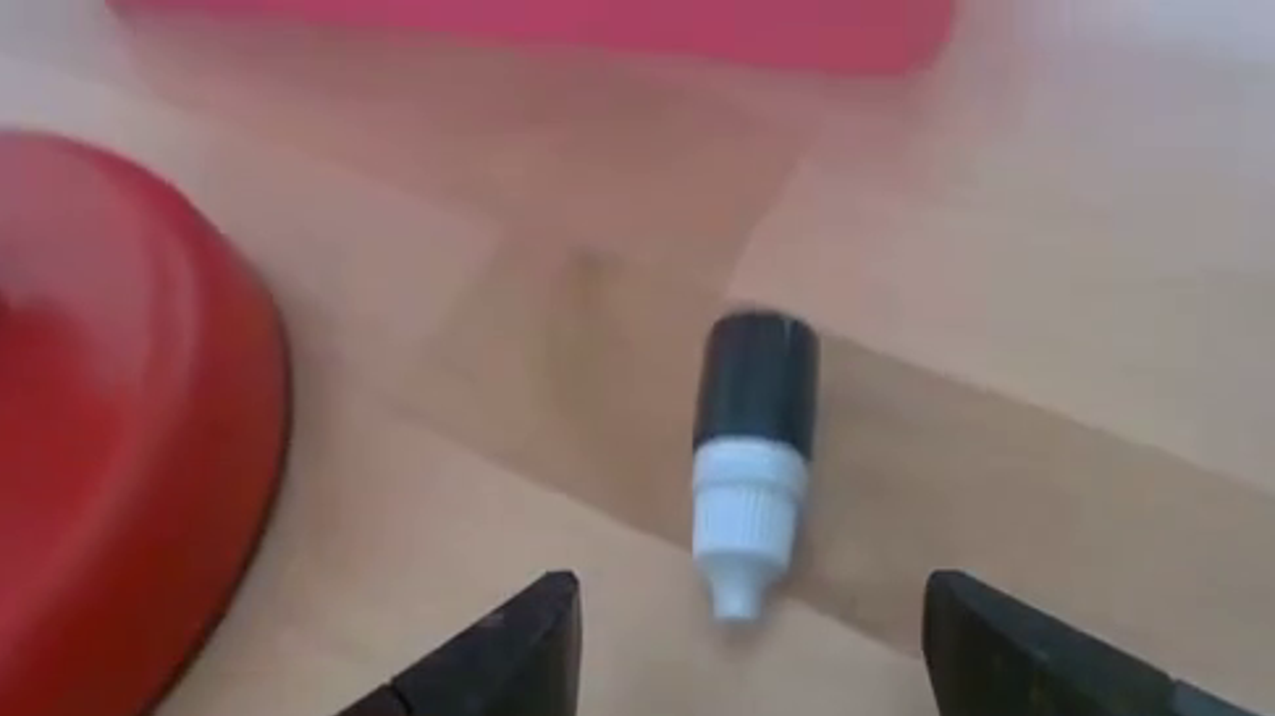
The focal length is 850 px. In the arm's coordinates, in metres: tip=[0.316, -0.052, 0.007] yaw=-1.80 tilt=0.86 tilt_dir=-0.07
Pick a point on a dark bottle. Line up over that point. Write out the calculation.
Dark bottle: at (751, 465)
Going straight down, the gripper lands at: (783, 662)
Offset right in the picture ≈ -0.003 m
Offset up in the picture ≈ 0.024 m
Picture right, in the arm's axes = (cos(yaw), sin(yaw)) = (cos(-1.80), sin(-1.80)) = (-0.227, -0.974)
Picture up, in the arm's axes = (-sin(yaw), cos(yaw)) = (0.974, -0.227)
Move = offset right · picture right + offset up · picture up = -0.003 · (-0.227, -0.974) + 0.024 · (0.974, -0.227) = (0.024, -0.003) m
Target = tip + move = (0.316, -0.052) + (0.024, -0.003) = (0.340, -0.055) m
Distance to move = √(0.024² + (-0.003)²) = 0.024 m
Lined up to begin with (within 0.02 m)? 0.024 ≥ 0.02, so no
